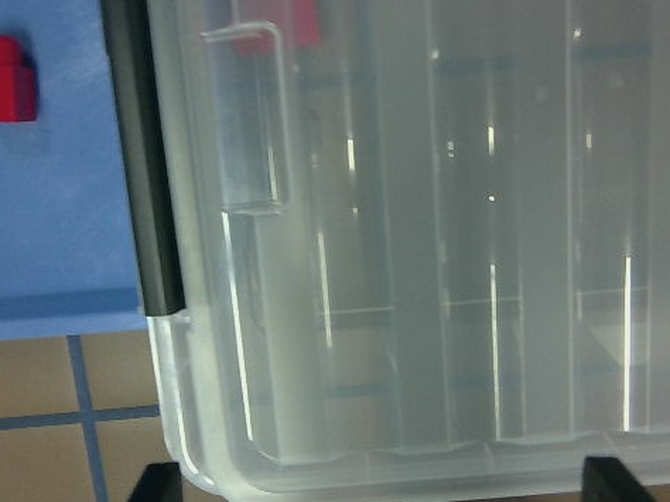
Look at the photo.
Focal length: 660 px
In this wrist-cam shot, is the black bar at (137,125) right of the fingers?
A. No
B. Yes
A. No

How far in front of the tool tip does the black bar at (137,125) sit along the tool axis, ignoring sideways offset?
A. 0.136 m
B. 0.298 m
A. 0.136 m

